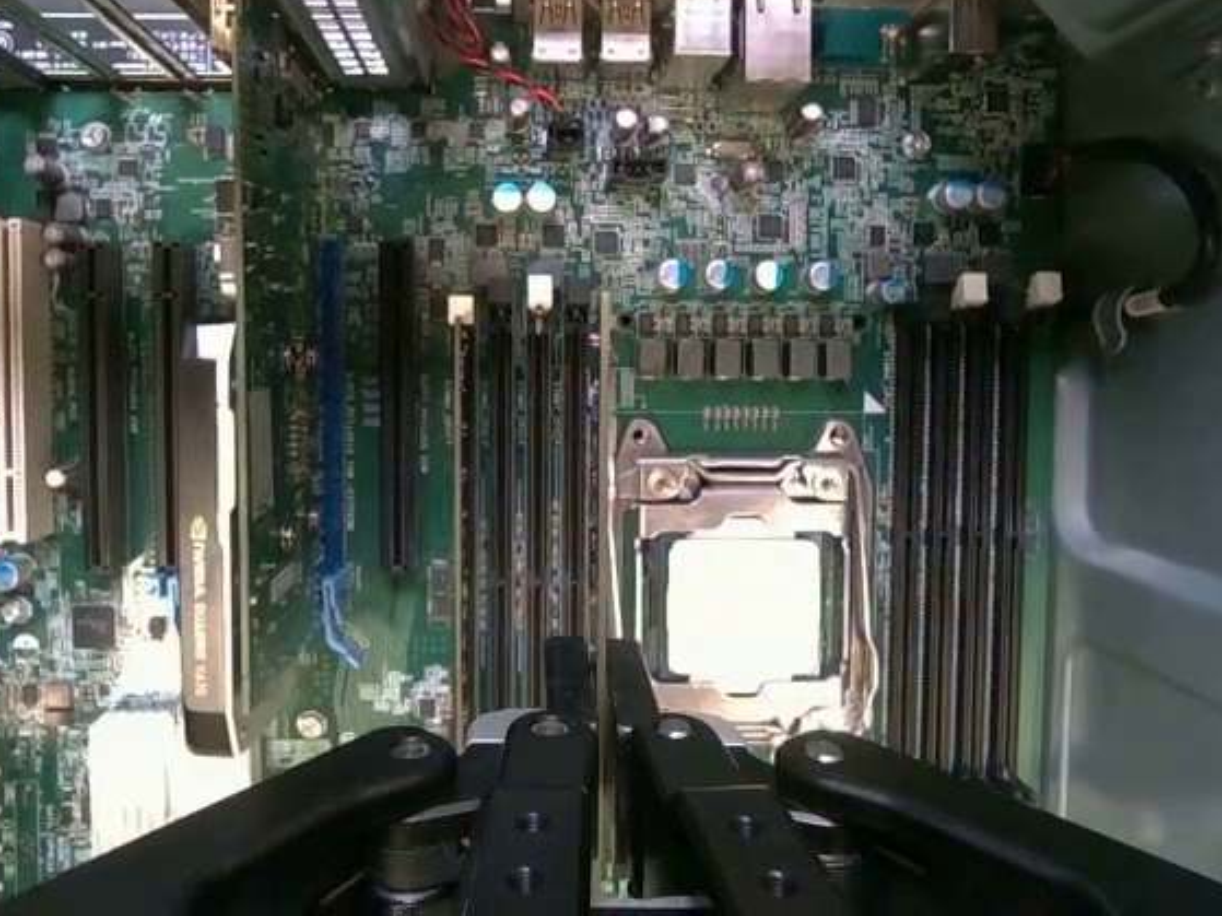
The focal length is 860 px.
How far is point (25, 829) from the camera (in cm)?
24.2
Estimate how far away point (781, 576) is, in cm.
23.8
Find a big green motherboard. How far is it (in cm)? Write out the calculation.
Location: (497, 335)
Endpoints: (51, 458), (1046, 353)
Size in the image = sqrt((1046 - 51)^2 + (458 - 353)^2) = 1001 px
Physical size ≈ 28.3 cm
Depth = focal length * physical size / size in the image = 860 * 28.3 / 1001 = 24.3 cm
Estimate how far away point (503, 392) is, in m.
0.237
